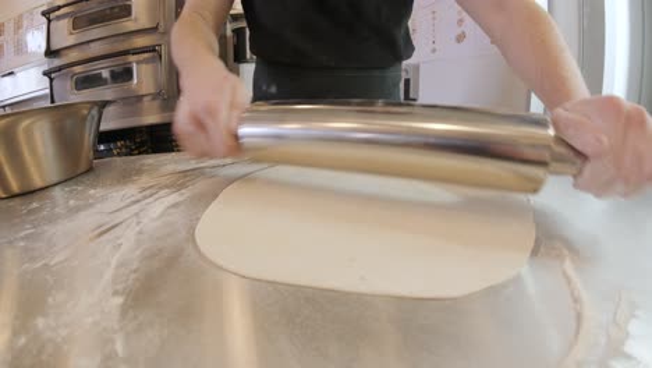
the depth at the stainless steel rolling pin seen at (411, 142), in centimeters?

Somewhere near 51.0cm.

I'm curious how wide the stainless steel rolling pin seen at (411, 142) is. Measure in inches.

3.0in, roughly.

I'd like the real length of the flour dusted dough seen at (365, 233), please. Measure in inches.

That's around 13.9in.

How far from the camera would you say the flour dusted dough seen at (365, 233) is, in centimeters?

51.7cm, roughly.

